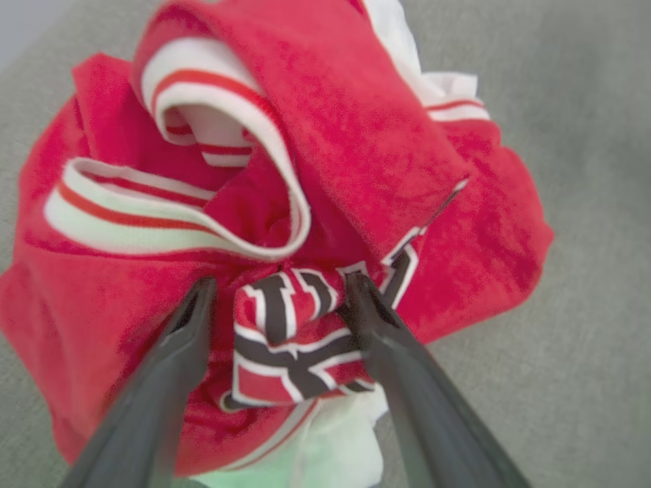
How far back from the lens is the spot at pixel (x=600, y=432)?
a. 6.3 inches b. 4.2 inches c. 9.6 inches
a
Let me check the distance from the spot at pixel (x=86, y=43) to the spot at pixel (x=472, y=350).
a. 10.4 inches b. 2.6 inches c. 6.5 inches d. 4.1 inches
a
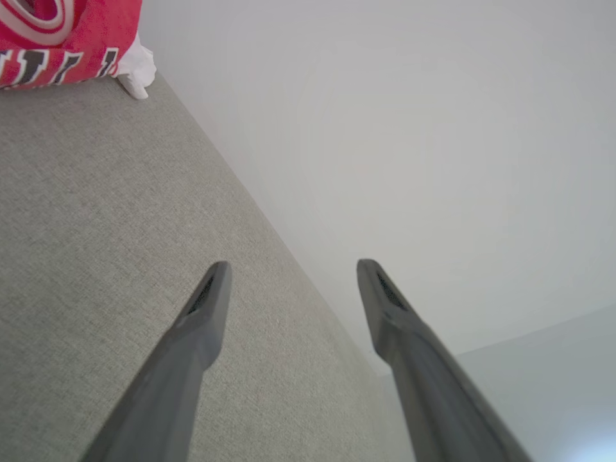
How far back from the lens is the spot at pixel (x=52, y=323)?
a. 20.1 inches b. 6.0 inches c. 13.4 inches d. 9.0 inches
b
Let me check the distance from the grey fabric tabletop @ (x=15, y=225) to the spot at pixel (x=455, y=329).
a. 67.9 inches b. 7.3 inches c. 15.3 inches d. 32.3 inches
d
